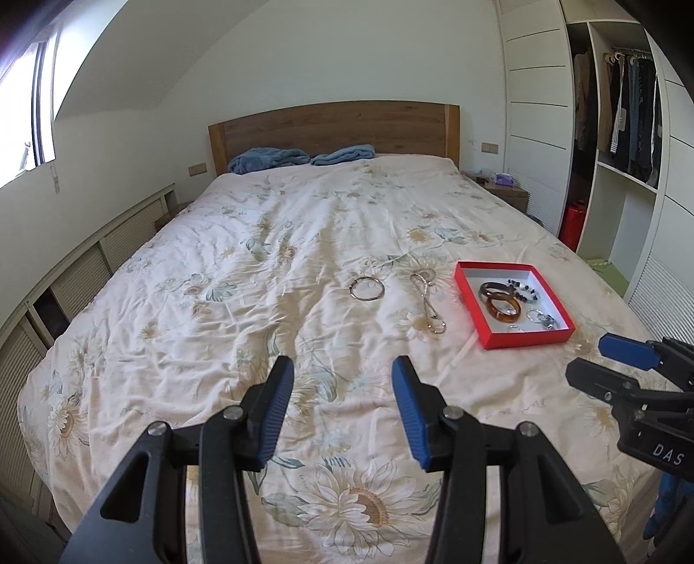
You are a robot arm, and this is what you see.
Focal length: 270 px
Which is at a greater distance from the camera, the floral bedspread at (x=304, y=243) or the spot at (x=482, y=111)?
Answer: spot at (x=482, y=111)
Which has the lower depth value, the spot at (x=312, y=376) or the spot at (x=165, y=137)?
Answer: spot at (x=312, y=376)
Note to self: check how much farther the spot at (x=559, y=204) is from the camera than the spot at (x=240, y=307). Answer in millimeters. Digits only.
Answer: 769
Which one's nearer, the spot at (x=362, y=93) or the spot at (x=408, y=512)?
Answer: spot at (x=408, y=512)
How much is the distance from the floral bedspread at (x=304, y=243) to the spot at (x=312, y=376)? Answer in millimeters. Digits only.
Answer: 418
The spot at (x=559, y=204) from the spot at (x=408, y=512), distance? Answer in millimeters. Digits only.
Answer: 1905
